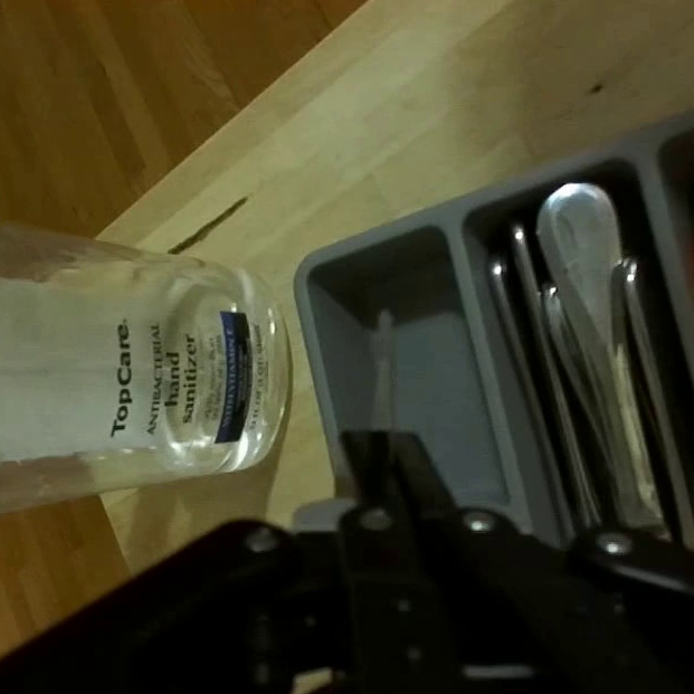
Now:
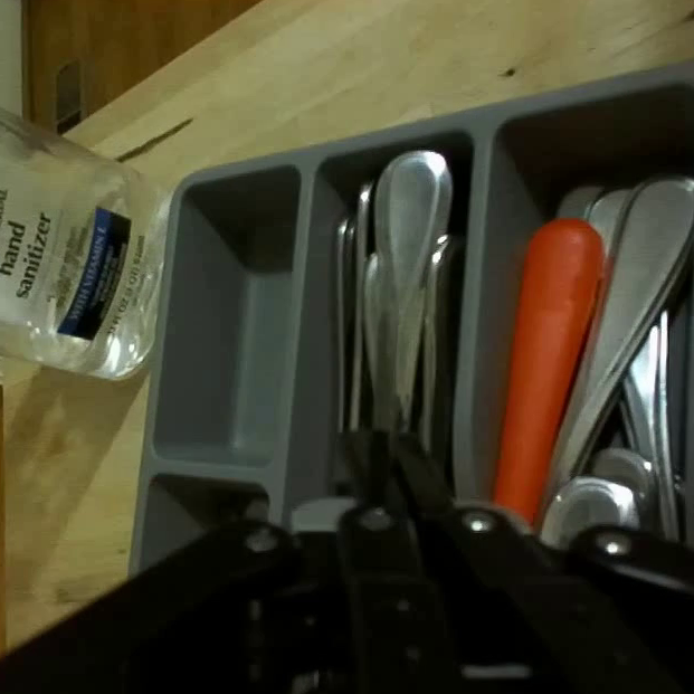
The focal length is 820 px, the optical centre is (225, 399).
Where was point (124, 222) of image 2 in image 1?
[242, 318]
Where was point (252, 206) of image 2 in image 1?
[366, 269]
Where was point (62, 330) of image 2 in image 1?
[215, 440]
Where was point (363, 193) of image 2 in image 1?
[517, 235]
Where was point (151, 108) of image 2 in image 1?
[192, 197]
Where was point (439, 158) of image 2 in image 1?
[595, 187]
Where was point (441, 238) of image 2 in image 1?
[622, 261]
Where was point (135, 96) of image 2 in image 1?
[168, 188]
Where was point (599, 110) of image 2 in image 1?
out of view
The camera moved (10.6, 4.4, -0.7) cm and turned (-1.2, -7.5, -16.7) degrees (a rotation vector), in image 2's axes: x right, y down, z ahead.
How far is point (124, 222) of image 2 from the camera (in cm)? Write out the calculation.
Same point in image 1: (242, 318)
Lens distortion: small
With the camera's turn undone = (242, 318) rotated by (1.2, 7.5, 16.7) degrees = (375, 324)
Shift in x = 375 - 124 = 251 px
Pixels from centre = 375 - 225 = 150 px
Depth = (focal length * move right - pixels from centre * move ahead) / shift = (820 * 10.6 - 150 * (-0.7)) / 251 = (8692 - (-105)) / 251 = 8797 / 251 = 35.0 cm
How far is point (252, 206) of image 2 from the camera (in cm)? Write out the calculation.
Same point in image 1: (366, 269)
Lens distortion: small
With the camera's turn undone = (366, 269) rotated by (1.2, 7.5, 16.7) degrees = (515, 310)
Shift in x = 515 - 252 = 263 px
Pixels from centre = 515 - 225 = 290 px
Depth = (focal length * move right - pixels from centre * move ahead) / shift = (820 * 10.6 - 290 * (-0.7)) / 263 = (8692 - (-203)) / 263 = 8895 / 263 = 33.8 cm
